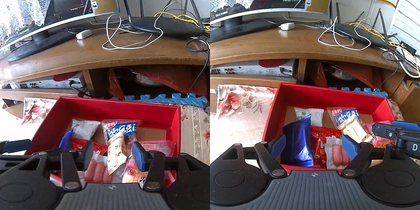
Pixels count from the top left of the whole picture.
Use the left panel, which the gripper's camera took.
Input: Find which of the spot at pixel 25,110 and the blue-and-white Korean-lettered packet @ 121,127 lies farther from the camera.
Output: spot at pixel 25,110
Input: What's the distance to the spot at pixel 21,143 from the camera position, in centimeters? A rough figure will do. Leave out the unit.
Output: 19
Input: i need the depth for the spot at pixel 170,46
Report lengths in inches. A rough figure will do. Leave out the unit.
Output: 12
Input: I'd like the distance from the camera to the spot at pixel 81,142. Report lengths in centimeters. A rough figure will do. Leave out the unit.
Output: 27
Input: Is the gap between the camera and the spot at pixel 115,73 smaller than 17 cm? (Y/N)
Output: N
